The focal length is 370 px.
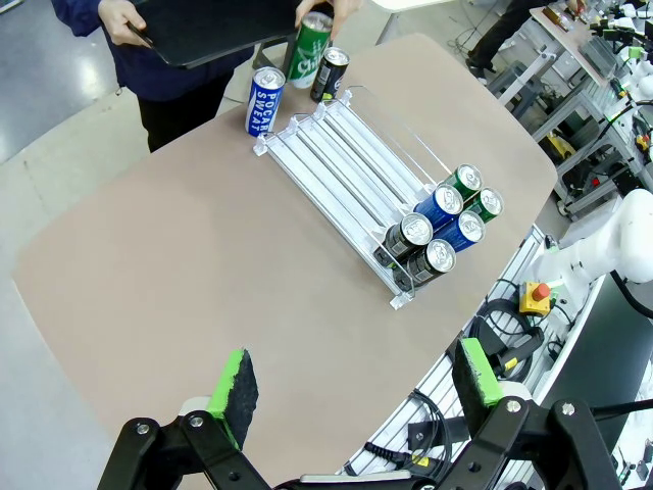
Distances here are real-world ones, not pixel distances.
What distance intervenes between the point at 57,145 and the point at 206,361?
1574mm

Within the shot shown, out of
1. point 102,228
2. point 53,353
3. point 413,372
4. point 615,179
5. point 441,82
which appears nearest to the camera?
point 53,353

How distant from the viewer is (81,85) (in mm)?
1532

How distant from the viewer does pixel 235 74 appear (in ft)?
6.011

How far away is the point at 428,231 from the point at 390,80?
476mm

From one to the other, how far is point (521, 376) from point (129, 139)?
1.789m

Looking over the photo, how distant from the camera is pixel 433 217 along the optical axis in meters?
0.566

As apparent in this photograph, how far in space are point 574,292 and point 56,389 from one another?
68.74 inches

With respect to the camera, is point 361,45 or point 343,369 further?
point 361,45

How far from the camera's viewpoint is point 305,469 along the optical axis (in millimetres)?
486

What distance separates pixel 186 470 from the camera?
3.94 inches

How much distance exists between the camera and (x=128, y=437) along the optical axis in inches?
3.52

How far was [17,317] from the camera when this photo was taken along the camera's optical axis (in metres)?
1.091

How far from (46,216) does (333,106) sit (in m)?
1.357

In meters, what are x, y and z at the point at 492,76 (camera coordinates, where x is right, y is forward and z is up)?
(1.333, 2.530, 1.388)

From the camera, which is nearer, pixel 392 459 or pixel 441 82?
pixel 392 459

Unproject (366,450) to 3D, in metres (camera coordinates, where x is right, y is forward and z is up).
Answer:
(0.080, 0.648, -0.393)

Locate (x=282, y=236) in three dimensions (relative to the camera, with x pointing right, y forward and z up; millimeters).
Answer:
(-72, 604, 22)

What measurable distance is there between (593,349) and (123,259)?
3.746 feet

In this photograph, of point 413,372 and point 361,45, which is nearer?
point 413,372

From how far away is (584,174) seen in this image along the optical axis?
208.1cm

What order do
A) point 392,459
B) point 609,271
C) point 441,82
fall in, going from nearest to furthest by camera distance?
point 392,459, point 609,271, point 441,82

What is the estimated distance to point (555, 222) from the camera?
215.3 centimetres
